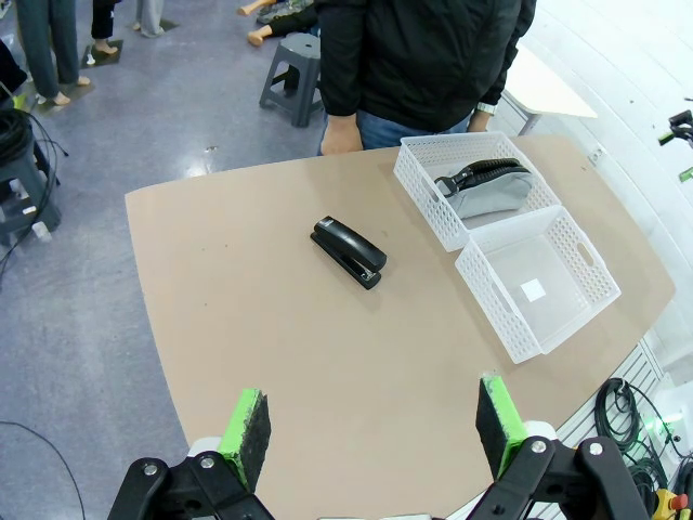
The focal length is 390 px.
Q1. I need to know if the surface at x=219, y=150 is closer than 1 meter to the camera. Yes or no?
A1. No

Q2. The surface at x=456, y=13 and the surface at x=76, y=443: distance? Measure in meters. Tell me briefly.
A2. Best guess: 1.60 meters.

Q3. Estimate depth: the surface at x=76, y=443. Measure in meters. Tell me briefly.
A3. Maybe 1.03 meters.

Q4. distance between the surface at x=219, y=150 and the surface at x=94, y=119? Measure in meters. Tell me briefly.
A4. ~0.82 meters

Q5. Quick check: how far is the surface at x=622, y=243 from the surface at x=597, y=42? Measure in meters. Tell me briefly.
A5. Somewhere around 1.37 meters.

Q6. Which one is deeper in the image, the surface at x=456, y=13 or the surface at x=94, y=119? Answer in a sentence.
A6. I think the surface at x=94, y=119.

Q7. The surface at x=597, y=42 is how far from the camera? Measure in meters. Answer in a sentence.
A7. The surface at x=597, y=42 sits about 1.44 meters away.

